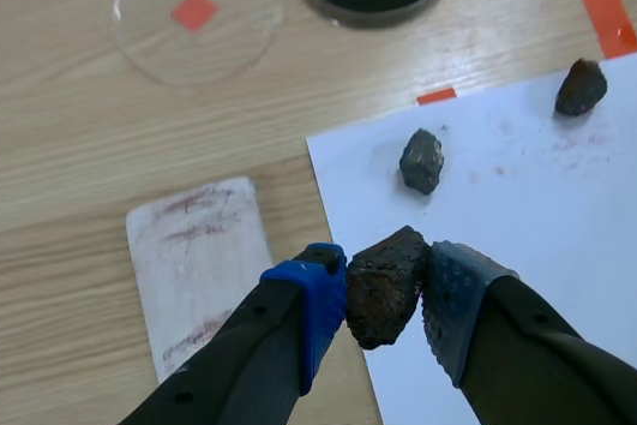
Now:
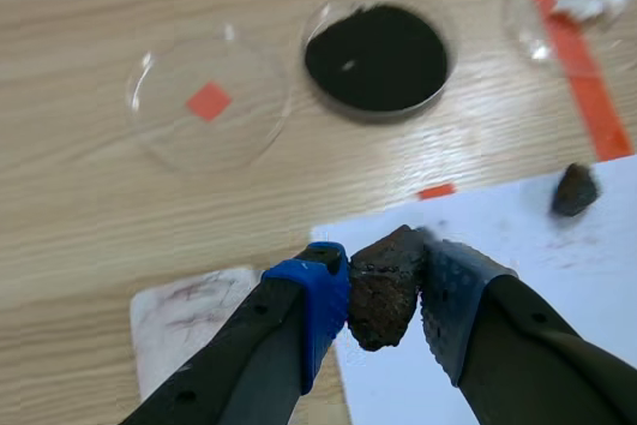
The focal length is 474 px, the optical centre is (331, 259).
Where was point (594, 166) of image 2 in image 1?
[601, 64]
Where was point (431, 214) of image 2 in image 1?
[431, 119]
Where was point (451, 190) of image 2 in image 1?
[452, 94]
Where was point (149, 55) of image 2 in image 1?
out of view
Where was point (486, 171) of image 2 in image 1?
[488, 72]
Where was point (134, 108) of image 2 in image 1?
[116, 21]
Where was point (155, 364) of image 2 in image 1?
[155, 279]
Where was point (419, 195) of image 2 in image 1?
[419, 100]
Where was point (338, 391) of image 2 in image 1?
hidden
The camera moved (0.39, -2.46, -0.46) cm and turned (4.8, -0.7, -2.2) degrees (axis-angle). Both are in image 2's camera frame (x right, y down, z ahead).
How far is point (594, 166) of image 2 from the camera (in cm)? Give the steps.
In image 1: (601, 64)
Lens distortion: small
With the camera's turn undone = (601, 64) rotated by (-4.8, 0.7, 2.2) degrees = (607, 118)
Shift in y = 118 − 166 = -48 px
Pixels from centre = 118 − 259 = -141 px
Depth = (focal length × move down − pixels from centre × move ahead) ÷ shift = (474 × (-2.46) − (-141) × (-0.46)) ÷ (-48) = (-1166.04 − 64.86) ÷ (-48) = -1230.9 ÷ (-48) = 25.6 cm
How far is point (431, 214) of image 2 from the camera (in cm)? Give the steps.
In image 1: (431, 119)
Lens distortion: small
With the camera's turn undone = (431, 119) rotated by (-4.8, 0.7, 2.2) degrees = (439, 165)
Shift in y = 165 − 214 = -49 px
Pixels from centre = 165 − 259 = -94 px
Depth = (focal length × move down − pixels from centre × move ahead) ÷ shift = (474 × (-2.46) − (-94) × (-0.46)) ÷ (-49) = (-1166.04 − 43.24) ÷ (-49) = -1209.28 ÷ (-49) = 24.7 cm
